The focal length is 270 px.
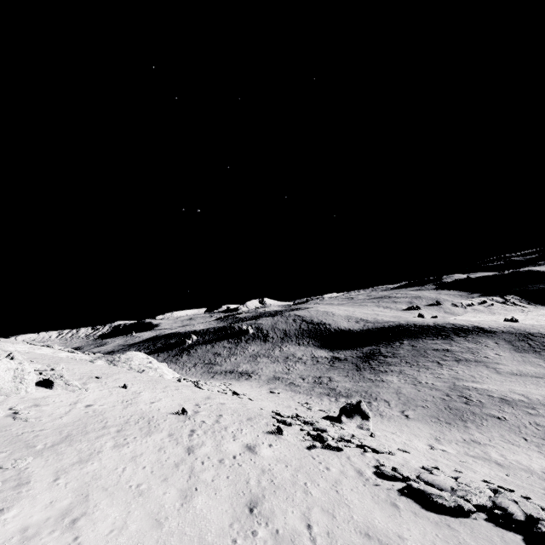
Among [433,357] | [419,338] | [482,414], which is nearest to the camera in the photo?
[482,414]

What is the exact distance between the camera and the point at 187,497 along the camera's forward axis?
1027 centimetres

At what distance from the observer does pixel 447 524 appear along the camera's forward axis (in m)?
10.1

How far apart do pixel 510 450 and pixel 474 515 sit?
1488 centimetres

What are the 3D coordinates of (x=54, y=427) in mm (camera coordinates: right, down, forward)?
(-11365, 8118, 14234)

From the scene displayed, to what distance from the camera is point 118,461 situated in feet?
39.6

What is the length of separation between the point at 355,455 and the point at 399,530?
21.5 feet

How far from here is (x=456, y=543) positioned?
29.9 ft

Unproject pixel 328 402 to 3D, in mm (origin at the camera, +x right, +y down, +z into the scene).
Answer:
(7369, 17156, 36000)

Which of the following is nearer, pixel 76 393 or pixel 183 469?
pixel 183 469

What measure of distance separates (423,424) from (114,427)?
27359mm

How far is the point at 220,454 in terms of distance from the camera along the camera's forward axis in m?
13.8

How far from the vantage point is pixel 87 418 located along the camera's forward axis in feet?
52.5

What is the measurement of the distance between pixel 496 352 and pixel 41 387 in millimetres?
67477

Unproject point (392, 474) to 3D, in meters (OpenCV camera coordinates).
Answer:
(5.87, 9.86, 13.28)

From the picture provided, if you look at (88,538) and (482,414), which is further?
(482,414)

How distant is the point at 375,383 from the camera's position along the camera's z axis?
140 ft

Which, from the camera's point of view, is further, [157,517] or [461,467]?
[461,467]

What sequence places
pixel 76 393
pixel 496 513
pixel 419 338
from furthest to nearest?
pixel 419 338, pixel 76 393, pixel 496 513

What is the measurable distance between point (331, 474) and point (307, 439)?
164 inches

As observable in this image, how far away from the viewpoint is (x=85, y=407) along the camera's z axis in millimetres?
17656

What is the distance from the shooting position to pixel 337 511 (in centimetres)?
1030

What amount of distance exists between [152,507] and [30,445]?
7182mm
